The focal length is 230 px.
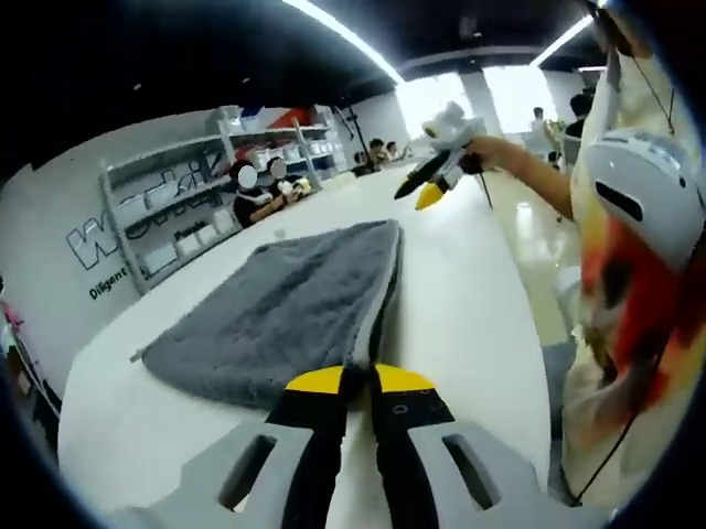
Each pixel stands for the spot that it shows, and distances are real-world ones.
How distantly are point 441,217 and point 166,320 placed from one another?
58.3 centimetres

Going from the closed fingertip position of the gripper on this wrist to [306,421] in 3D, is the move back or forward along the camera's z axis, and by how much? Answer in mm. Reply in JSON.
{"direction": "back", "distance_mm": 57}

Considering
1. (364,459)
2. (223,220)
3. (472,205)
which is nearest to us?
(364,459)

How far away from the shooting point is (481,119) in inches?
169.43

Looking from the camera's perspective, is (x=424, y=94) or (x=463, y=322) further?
(x=424, y=94)

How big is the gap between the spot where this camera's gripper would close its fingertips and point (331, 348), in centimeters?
4.0

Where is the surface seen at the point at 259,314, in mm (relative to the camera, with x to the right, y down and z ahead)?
(-109, 55, 242)

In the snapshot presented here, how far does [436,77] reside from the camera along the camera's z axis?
13.726ft

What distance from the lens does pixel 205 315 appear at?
27.5 cm

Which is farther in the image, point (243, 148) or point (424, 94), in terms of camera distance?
point (424, 94)

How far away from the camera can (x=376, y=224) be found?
1.337 feet

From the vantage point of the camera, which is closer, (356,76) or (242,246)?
(242,246)

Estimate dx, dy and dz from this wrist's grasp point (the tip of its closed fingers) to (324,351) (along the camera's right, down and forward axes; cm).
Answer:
(-2.1, 1.2, 3.7)

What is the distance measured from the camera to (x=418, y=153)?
3233 mm

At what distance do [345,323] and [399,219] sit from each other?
0.315m

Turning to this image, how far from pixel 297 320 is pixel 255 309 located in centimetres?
7.2

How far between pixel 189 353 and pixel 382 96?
6557mm

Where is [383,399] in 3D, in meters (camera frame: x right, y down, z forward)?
(0.010, 0.052, 0.080)

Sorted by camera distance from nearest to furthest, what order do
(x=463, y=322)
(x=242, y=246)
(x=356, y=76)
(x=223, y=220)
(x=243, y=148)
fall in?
1. (x=463, y=322)
2. (x=242, y=246)
3. (x=223, y=220)
4. (x=243, y=148)
5. (x=356, y=76)

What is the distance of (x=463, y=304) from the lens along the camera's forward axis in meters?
0.183

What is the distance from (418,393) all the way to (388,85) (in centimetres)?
649.8

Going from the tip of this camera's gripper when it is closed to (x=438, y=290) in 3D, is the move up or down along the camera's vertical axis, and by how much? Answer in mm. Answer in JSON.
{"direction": "up", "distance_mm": 26}

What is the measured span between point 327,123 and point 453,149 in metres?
5.051

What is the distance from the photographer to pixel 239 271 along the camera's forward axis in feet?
1.300

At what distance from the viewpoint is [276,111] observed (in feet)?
12.275

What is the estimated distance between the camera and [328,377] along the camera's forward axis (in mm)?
98

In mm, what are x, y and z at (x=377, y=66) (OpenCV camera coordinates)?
(419, -4119, 3560)
